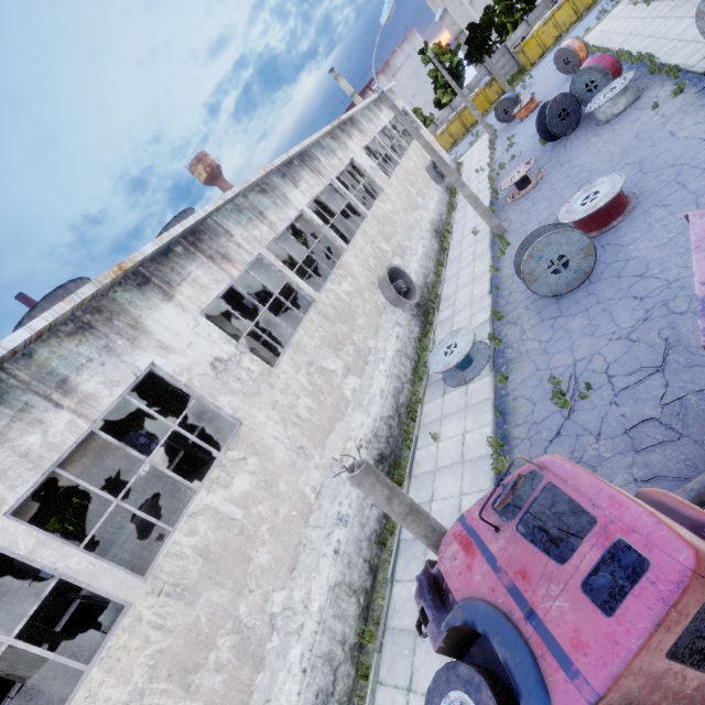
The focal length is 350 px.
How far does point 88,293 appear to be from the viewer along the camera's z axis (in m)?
7.84

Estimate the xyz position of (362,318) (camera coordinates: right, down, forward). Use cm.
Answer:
(43, -139, 1456)

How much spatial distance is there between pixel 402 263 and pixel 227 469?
1419 cm

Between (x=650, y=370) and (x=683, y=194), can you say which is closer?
(x=650, y=370)

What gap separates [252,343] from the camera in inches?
556

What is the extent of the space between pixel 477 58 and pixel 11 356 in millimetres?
65838

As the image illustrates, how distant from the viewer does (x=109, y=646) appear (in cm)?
596

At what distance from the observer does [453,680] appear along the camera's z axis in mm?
4074

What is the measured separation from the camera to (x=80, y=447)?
1805cm

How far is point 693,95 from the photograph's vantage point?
1270cm

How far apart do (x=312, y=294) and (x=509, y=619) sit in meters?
11.2

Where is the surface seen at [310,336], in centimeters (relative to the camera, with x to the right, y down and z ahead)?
(-147, -55, 1219)

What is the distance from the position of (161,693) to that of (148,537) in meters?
9.54

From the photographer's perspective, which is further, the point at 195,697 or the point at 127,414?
the point at 127,414

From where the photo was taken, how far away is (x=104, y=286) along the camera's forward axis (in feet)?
27.0

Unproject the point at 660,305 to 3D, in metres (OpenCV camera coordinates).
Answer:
(7.27, -1.11, 8.32)

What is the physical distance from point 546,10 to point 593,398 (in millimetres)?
56706

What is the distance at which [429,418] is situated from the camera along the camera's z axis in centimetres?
1255

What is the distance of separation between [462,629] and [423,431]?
26.4 ft

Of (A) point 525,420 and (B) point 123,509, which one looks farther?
(B) point 123,509

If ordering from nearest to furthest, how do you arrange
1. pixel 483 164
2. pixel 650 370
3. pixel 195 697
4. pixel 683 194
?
1. pixel 195 697
2. pixel 650 370
3. pixel 683 194
4. pixel 483 164

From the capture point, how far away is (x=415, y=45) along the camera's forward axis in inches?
2827

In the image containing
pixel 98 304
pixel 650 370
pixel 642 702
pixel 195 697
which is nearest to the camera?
pixel 642 702
